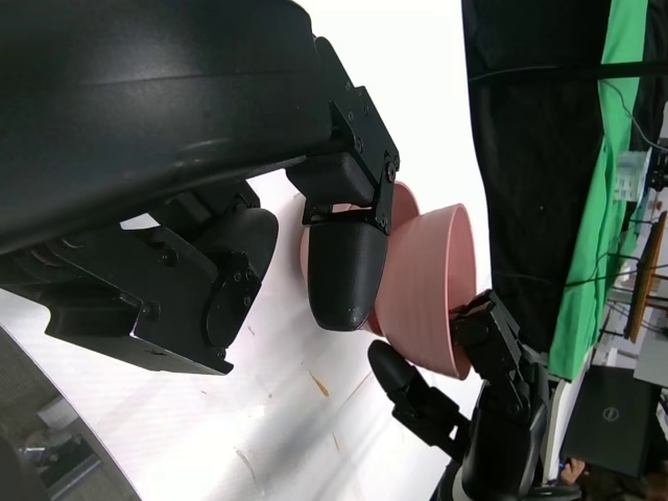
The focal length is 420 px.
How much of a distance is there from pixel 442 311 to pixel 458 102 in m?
0.358

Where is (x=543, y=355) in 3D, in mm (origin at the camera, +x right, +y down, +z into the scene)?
(534, 275, 1079)

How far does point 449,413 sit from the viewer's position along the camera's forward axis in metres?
0.287

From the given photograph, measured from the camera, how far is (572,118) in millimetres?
771

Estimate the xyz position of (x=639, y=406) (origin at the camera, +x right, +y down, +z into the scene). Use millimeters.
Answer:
(922, 481, 1260)

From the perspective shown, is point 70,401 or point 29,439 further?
point 29,439

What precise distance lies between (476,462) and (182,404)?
7.75 inches

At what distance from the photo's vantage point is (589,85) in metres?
0.731

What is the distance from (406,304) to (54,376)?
197 mm

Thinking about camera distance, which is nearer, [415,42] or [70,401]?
[70,401]

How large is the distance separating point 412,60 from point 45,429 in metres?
0.909

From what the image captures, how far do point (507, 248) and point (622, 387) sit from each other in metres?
0.746

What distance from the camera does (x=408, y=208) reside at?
0.336 meters

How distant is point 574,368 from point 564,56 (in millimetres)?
746

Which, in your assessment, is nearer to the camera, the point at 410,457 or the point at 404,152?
the point at 404,152

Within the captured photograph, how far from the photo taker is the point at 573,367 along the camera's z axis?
1033 millimetres

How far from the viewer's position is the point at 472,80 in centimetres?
83.8

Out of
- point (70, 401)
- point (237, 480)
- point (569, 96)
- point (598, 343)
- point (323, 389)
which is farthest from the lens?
point (598, 343)

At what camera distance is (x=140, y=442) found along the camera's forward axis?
25.8cm

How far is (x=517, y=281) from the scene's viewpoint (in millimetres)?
1014

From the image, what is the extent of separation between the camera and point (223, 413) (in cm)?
30.7

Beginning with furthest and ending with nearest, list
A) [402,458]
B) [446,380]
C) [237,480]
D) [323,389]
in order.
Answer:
[446,380]
[402,458]
[323,389]
[237,480]

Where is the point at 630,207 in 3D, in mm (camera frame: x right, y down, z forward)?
(794, -118, 1117)
